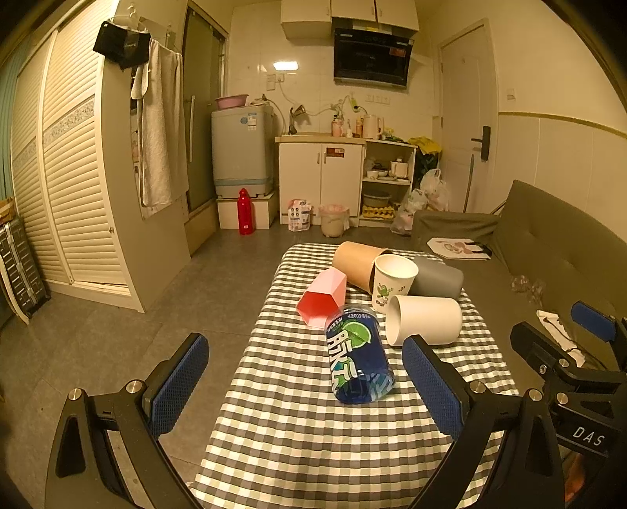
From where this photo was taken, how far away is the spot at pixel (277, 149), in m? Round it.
The spot at pixel (277, 149) lies at roughly 2.0 m from the camera.

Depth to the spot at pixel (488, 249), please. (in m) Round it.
The spot at pixel (488, 249) has a depth from the camera of 1.1 m.

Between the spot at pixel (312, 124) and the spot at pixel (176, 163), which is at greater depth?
For the spot at pixel (312, 124) versus the spot at pixel (176, 163), the deeper object is the spot at pixel (312, 124).

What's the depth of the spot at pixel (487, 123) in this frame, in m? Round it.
The camera sees the spot at pixel (487, 123) at a depth of 1.1 m.

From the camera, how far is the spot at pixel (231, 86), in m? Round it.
The camera sees the spot at pixel (231, 86) at a depth of 1.9 m.

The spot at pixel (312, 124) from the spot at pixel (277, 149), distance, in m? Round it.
Between the spot at pixel (312, 124) and the spot at pixel (277, 149), the distance is 0.5 m.

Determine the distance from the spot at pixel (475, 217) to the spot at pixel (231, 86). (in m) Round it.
A straight line from the spot at pixel (475, 217) to the spot at pixel (231, 86) would be 2.5 m long.

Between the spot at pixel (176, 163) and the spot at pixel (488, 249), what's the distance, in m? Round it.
Measured in 3D, the distance from the spot at pixel (176, 163) to the spot at pixel (488, 249) is 1.9 m.

